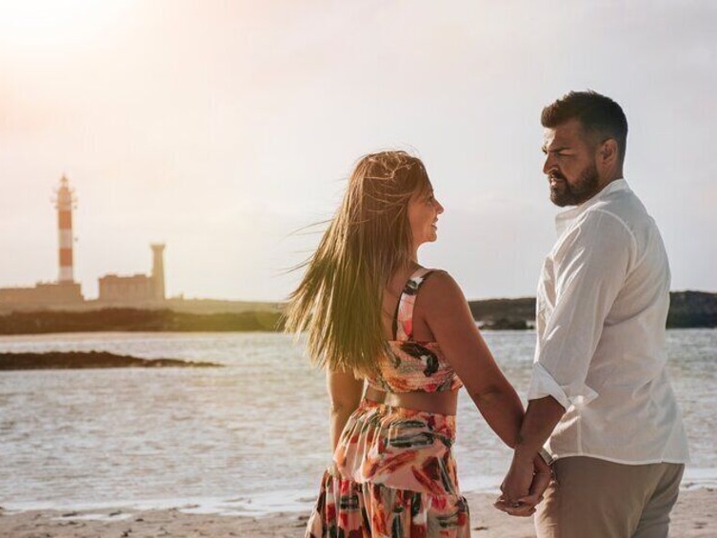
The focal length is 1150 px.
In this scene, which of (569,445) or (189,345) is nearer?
(569,445)

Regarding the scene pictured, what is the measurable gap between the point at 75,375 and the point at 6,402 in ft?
38.2

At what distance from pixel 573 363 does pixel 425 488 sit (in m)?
0.47

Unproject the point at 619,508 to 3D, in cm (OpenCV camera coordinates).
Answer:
(60, 55, 264)

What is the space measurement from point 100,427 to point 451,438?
2058 cm

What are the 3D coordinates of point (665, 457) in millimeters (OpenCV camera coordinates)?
(709, 436, 2652)

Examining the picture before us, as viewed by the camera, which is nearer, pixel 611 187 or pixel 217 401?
pixel 611 187

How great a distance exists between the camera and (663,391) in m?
2.66

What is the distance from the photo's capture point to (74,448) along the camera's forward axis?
61.8 ft

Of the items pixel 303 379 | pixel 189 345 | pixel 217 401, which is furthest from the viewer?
pixel 189 345

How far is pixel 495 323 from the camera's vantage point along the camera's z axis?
7936 cm

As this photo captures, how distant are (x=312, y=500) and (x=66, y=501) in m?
2.87

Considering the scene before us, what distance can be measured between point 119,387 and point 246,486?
25476 mm

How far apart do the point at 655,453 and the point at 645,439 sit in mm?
49

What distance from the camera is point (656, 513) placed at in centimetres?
270

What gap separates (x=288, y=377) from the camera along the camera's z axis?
129ft

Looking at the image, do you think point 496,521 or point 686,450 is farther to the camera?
point 496,521

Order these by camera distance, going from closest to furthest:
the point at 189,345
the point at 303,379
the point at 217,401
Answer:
1. the point at 217,401
2. the point at 303,379
3. the point at 189,345

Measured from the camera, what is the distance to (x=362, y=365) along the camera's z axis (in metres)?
2.79

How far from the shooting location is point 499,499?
2.72 metres

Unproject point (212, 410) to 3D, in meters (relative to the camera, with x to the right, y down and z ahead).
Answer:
(-3.38, 3.30, 26.72)

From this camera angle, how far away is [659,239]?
8.91ft

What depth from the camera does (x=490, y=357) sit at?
2.73m
